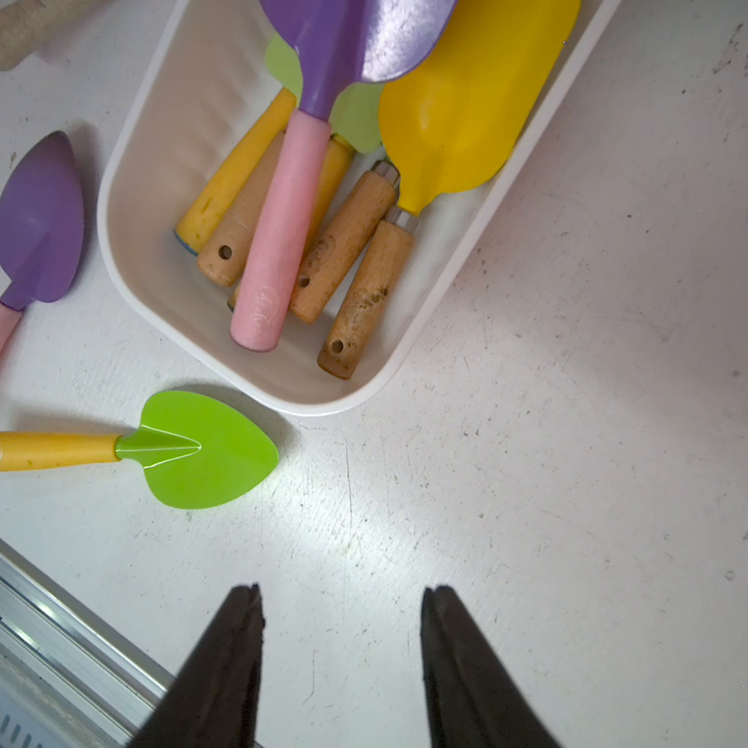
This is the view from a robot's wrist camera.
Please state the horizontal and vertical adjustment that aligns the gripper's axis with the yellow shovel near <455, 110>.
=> right: 0.050 m, up: 0.104 m
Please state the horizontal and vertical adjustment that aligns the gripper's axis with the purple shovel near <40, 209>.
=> left: 0.203 m, up: 0.056 m
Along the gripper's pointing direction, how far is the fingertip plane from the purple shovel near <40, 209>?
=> roughly 0.223 m
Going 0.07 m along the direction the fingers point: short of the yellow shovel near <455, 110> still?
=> yes
